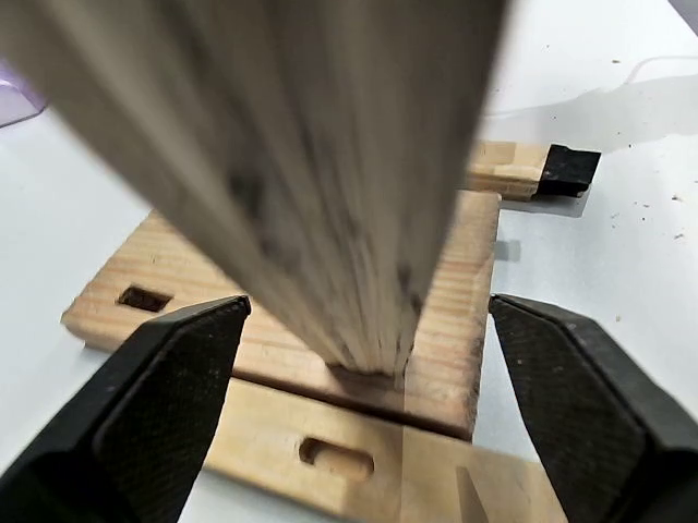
the point at [181, 373] vs the point at [441, 359] farther - the point at [441, 359]
the point at [317, 363] vs the point at [623, 266] farther - the point at [623, 266]
the point at [589, 145] vs the point at [392, 398] farther - the point at [589, 145]
camera range to the point at [552, 390] - 6.8 cm
est. distance the point at [552, 390] to the point at [623, 266] - 15.4 cm
